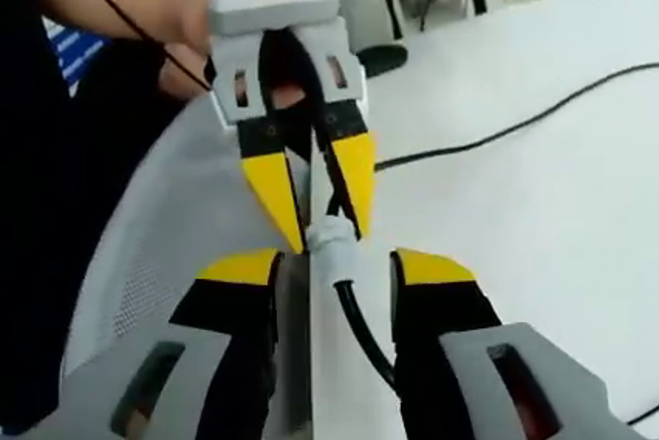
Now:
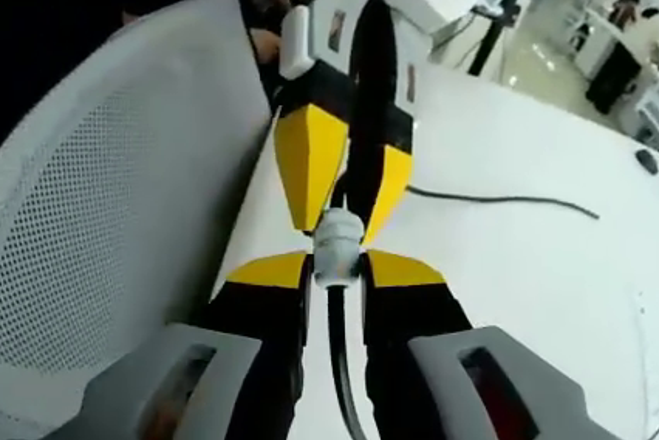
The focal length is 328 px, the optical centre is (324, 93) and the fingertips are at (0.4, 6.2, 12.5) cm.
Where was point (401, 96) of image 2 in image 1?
[330, 90]
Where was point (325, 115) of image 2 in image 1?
[260, 158]
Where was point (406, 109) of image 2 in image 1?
[340, 97]
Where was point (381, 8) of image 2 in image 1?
[280, 35]
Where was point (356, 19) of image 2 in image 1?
[256, 64]
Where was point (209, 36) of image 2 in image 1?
[208, 132]
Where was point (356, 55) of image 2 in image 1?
[268, 92]
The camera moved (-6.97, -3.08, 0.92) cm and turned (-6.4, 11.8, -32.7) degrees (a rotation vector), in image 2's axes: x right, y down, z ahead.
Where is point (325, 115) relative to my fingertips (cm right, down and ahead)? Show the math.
In image 1: (260, 158)
Lens distortion: small
Without the rotation = (260, 158) rotated by (6.4, -11.8, 32.7) degrees = (174, 59)
Shift in x = 174 − 325 = -151 px
Pixels from centre = 174 − 324 = -150 px
Depth = (focal length × move right − pixels from centre × move ahead) ÷ shift = (328 × (-6.97) − (-150) × 0.92) ÷ (-151) = (-2286.16 − (-138)) ÷ (-151) = -2148.16 ÷ (-151) = 14.2 cm
Right of the camera = (x − centre x) × depth ÷ focal length = (325 − 324) × 14.2 ÷ 328 = 0.0 cm
Down from the camera = (y − centre y) × depth ÷ focal length = (115 − 93) × 14.2 ÷ 328 = 1.0 cm
From the fingertips = (right, down, depth) − fingertips = (0.0, 1.0, 14.2) − (0.4, 6.2, 12.5) = (-0.4, -5.2, 1.7) cm
Would closing now pinch that exact spot? no
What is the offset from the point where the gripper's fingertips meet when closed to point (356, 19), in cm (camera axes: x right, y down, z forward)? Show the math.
In image 1: (256, 64)
Lens distortion: small
Without the rotation = (256, 64) rotated by (6.4, -11.8, 32.7) degrees = (223, -29)
Shift in x = 223 − 356 = -133 px
Pixels from centre = 223 − 324 = -101 px
Depth = (focal length × move right − pixels from centre × move ahead) ÷ shift = (328 × (-6.97) − (-101) × 0.92) ÷ (-133) = (-2286.16 − (-92.92)) ÷ (-133) = -2193.24 ÷ (-133) = 16.5 cm
Right of the camera = (x − centre x) × depth ÷ focal length = (356 − 324) × 16.5 ÷ 328 = 1.6 cm
Down from the camera = (y − centre y) × depth ÷ focal length = (19 − 93) × 16.5 ÷ 328 = -3.7 cm
From the fingertips = (right, down, depth) − fingertips = (1.6, -3.7, 16.5) − (0.4, 6.2, 12.5) = (1.2, -9.9, 4.0) cm
Would closing now pinch that exact spot? no
